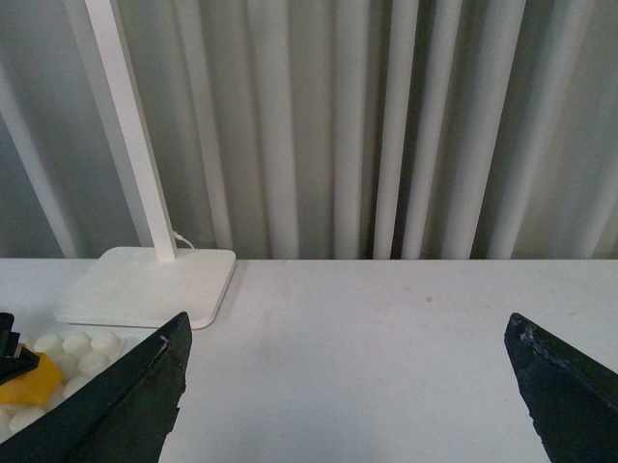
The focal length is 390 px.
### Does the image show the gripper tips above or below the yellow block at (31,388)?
In the image, the gripper tips are above the yellow block at (31,388).

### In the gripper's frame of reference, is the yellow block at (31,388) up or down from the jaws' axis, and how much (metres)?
Move 0.218 metres down.

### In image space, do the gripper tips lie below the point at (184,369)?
No.

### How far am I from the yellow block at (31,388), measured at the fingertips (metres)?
Around 0.368 metres to the yellow block at (31,388).

